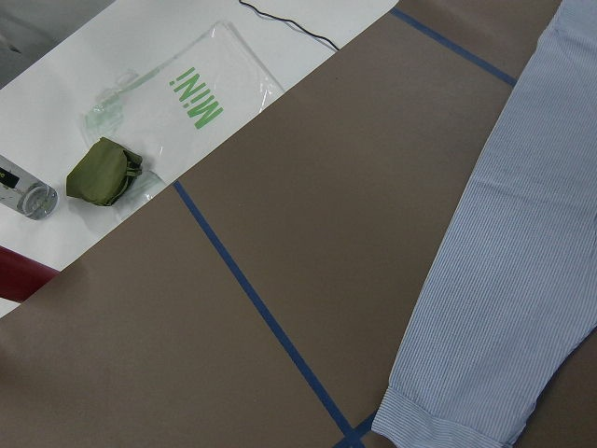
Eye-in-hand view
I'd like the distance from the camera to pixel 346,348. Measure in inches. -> 17.6 inches
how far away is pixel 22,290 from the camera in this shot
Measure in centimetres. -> 59.2 centimetres
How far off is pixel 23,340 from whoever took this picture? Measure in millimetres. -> 567 millimetres
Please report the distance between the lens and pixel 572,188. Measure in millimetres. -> 449 millimetres
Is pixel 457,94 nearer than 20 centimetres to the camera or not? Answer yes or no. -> No
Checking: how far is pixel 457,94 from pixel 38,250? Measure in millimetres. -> 727 millimetres
